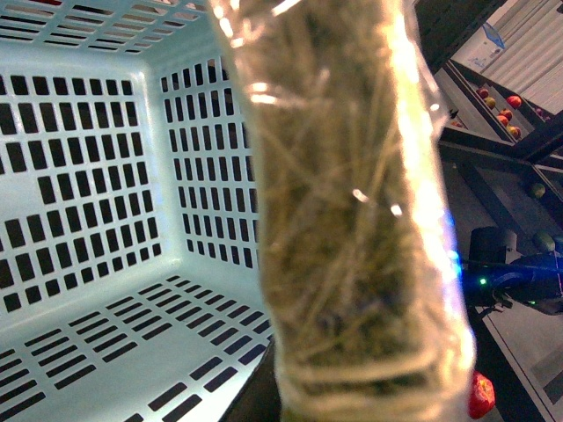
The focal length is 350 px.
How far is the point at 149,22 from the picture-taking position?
0.921ft

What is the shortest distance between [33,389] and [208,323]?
0.111 m

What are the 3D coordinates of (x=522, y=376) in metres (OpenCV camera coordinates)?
(0.496, 0.330, 0.714)

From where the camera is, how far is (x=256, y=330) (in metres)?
0.256

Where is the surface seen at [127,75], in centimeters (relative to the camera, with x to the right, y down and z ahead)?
(-12.9, -11.8, 29.2)

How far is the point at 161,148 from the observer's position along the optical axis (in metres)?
0.322

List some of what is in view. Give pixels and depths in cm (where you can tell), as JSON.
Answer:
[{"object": "taped handle", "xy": [352, 220]}, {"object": "red fruit", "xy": [481, 396], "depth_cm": 62.2}, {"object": "slotted basket", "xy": [88, 176], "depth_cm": 27.9}]

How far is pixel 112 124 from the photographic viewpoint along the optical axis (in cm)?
29.1

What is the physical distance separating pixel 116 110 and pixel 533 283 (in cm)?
51.1

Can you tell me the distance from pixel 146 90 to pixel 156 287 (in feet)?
0.569

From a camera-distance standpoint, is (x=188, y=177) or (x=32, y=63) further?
(x=188, y=177)

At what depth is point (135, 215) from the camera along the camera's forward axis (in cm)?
31.7

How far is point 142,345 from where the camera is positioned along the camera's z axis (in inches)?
9.88

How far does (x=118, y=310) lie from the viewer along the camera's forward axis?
0.920 ft

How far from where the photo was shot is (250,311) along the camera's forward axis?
0.277m

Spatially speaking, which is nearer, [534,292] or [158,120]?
[158,120]

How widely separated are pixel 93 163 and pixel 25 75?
75mm

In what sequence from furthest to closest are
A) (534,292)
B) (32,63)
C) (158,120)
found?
1. (534,292)
2. (158,120)
3. (32,63)
